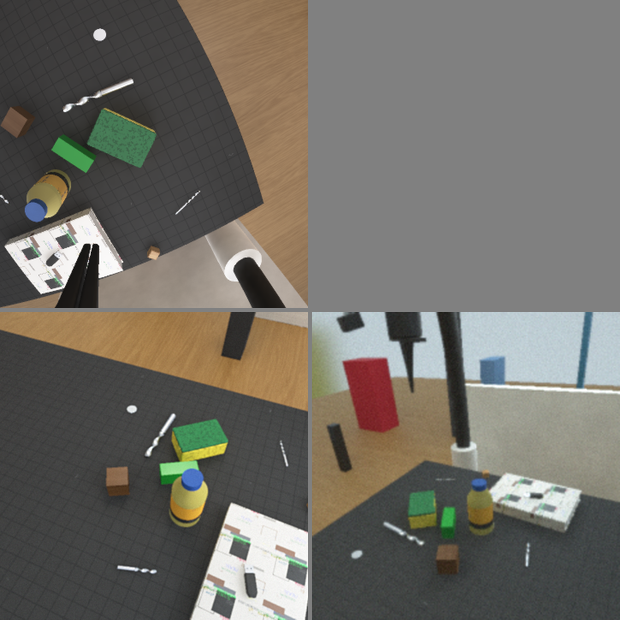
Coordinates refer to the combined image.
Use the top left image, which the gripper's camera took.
Q: Judge whether the block at (73, 153) lies more than 20 inches away from the camera. (yes/no)
A: no
Q: Compute the depth of the cube at (17, 120) in camera coordinates.
A: approx. 13.7 inches
Q: From where this photo was taken, how far away is the bottle at (47, 195)?
A: approx. 12.7 inches
Q: Estimate the real-world distance between the USB stick at (53, 258) and the block at (73, 153).
A: approx. 8.3 inches
